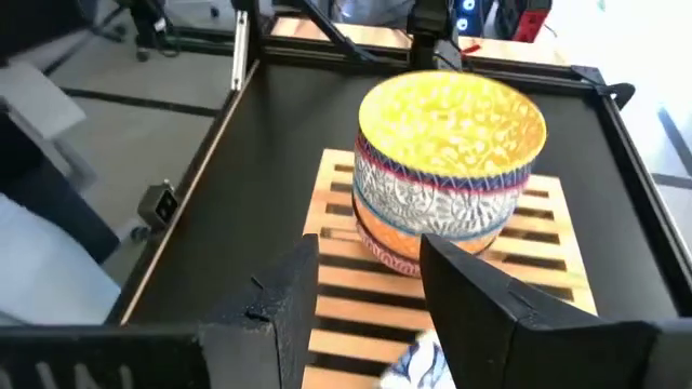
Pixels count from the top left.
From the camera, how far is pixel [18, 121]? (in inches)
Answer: It's 31.5 inches away.
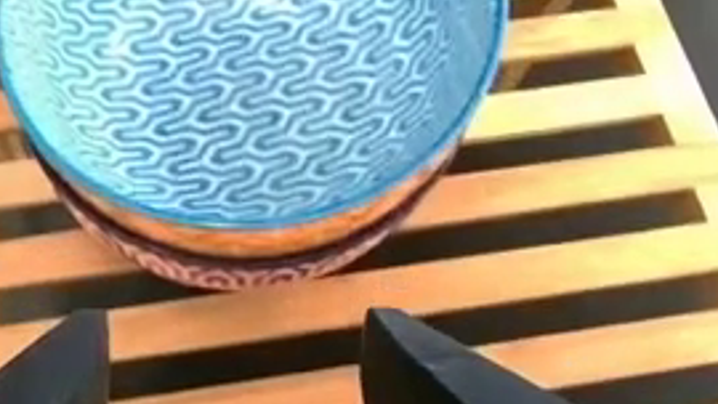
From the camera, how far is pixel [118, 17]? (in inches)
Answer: It's 8.3 inches away.
